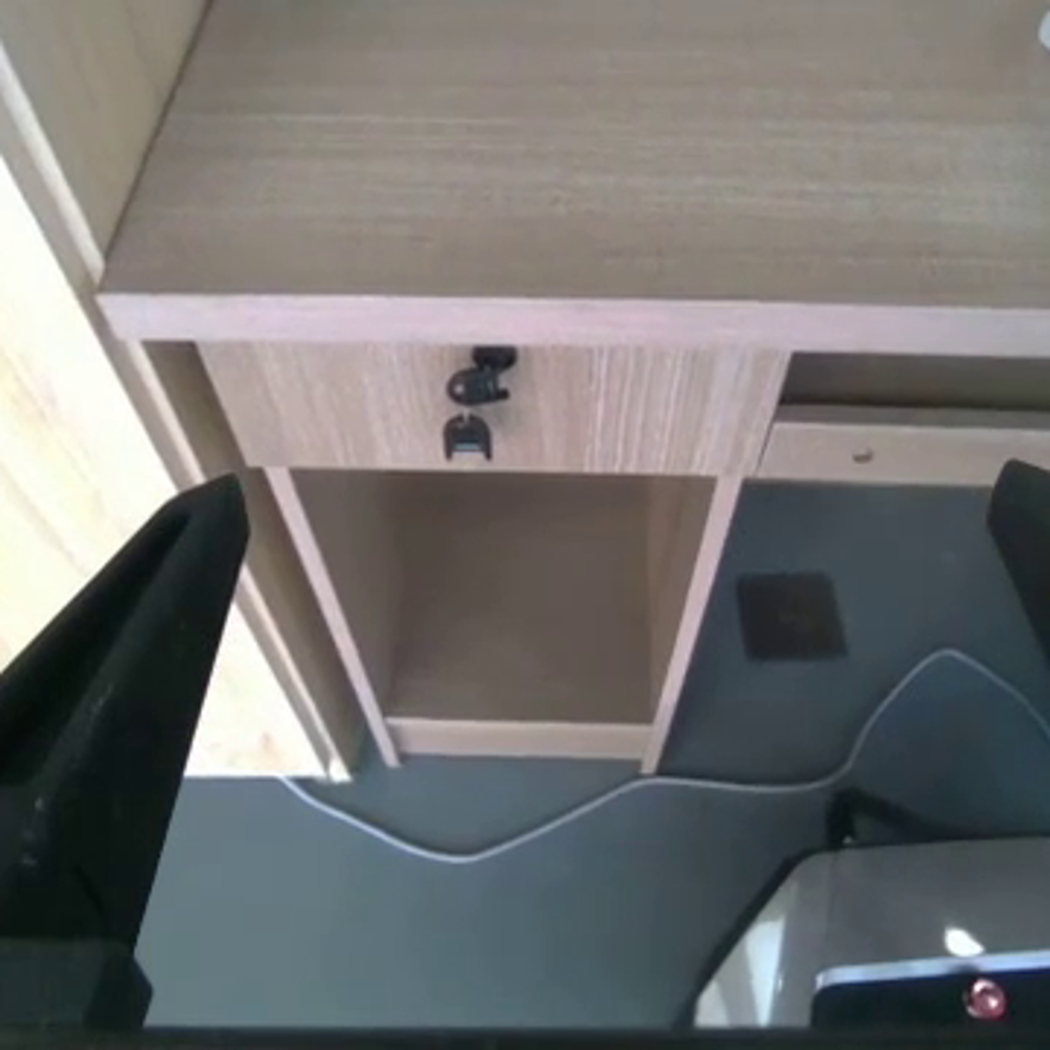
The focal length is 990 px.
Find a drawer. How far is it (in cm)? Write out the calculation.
Position in the image: (619, 409)
Opposite edges: (222, 406), (770, 412)
Size in the image = √((770 - 222)² + (412 - 406)²) = 548 px
Actual size ≈ 29.9 cm
Depth = focal length · actual size / size in the image = 990 · 29.9 / 548 = 54.0 cm
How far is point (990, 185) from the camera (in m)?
0.50
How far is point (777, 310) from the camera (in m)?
0.45
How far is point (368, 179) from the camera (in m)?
0.49
